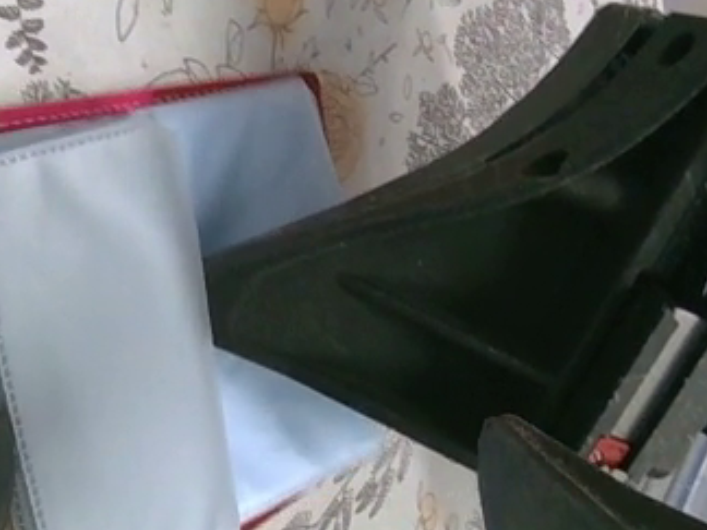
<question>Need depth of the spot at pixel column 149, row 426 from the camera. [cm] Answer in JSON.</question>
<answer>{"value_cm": 17.2}</answer>
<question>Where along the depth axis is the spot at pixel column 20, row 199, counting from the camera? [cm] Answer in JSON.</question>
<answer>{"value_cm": 15.1}</answer>
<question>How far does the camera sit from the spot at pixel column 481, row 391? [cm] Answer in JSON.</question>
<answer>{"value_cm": 20.4}</answer>
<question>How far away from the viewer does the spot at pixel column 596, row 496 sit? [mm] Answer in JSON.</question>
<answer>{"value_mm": 104}</answer>
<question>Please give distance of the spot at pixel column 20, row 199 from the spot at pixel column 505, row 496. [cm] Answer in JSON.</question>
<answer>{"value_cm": 8.9}</answer>
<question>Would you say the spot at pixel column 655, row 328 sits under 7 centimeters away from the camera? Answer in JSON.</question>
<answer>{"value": false}</answer>
